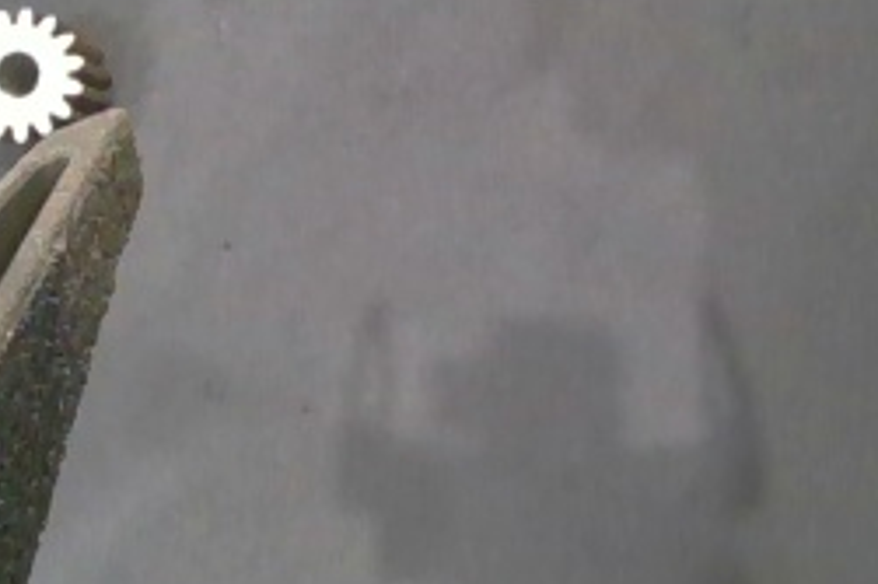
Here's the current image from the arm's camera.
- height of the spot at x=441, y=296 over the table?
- It's 0 millimeters up.
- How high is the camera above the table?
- The camera is at 367 millimeters.
